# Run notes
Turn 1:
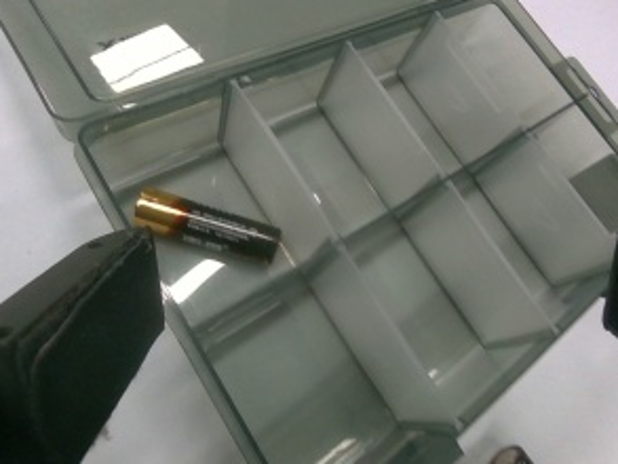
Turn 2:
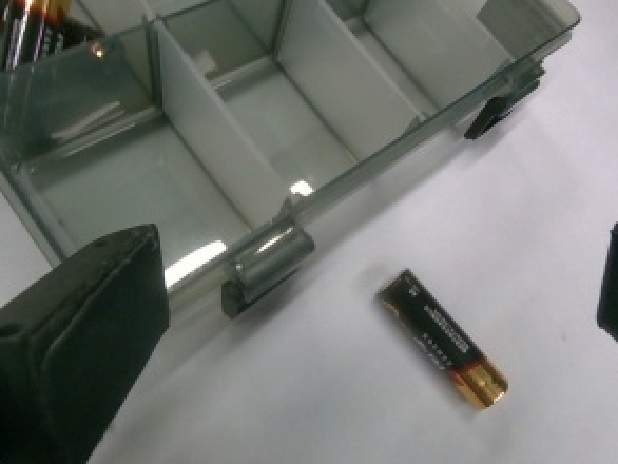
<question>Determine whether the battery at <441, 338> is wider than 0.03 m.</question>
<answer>no</answer>
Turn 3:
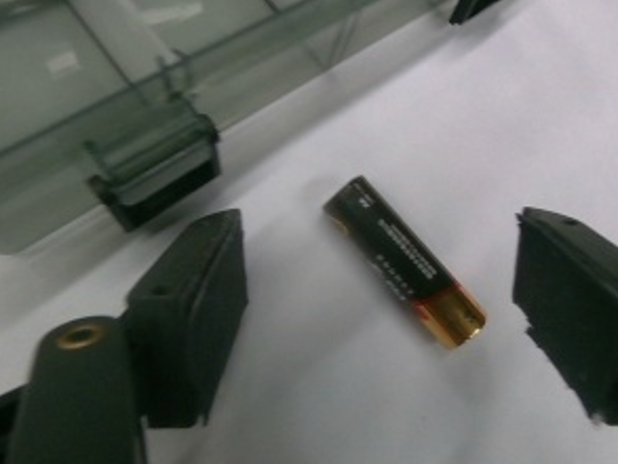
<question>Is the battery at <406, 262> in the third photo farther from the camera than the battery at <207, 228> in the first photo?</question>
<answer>no</answer>
